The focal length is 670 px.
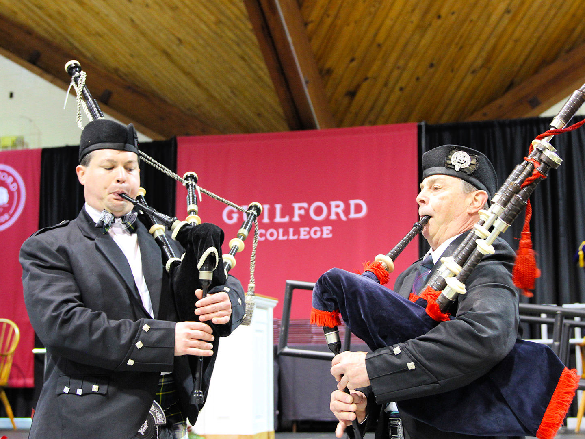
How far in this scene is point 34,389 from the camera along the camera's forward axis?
6.60 meters

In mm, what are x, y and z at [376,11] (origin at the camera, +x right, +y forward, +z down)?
(744, 5893, -1832)

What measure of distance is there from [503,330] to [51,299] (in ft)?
3.15

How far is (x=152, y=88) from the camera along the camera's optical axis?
7181mm

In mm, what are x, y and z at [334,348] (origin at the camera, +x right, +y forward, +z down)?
(88, 1394, 268)

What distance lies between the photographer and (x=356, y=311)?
1.28 metres

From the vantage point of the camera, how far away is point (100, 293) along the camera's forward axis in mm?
1580

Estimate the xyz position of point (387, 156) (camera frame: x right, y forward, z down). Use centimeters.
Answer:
(88, 616, -58)

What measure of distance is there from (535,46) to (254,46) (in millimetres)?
2661

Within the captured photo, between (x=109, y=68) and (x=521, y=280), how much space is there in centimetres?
648

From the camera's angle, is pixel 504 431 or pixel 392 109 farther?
pixel 392 109

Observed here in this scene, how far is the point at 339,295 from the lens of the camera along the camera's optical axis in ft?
4.25

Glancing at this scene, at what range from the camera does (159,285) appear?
169 centimetres

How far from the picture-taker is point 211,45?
641 cm

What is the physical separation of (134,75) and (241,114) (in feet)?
3.85

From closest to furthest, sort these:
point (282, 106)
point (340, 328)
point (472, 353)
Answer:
point (472, 353), point (340, 328), point (282, 106)

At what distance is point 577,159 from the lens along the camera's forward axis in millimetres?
5919

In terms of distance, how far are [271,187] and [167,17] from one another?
183cm

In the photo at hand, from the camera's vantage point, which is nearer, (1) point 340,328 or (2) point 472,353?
(2) point 472,353

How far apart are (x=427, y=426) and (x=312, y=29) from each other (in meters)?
5.17

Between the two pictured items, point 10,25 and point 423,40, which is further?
point 10,25

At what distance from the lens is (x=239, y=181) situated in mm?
6516

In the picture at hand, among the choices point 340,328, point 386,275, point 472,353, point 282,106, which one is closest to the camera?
point 472,353
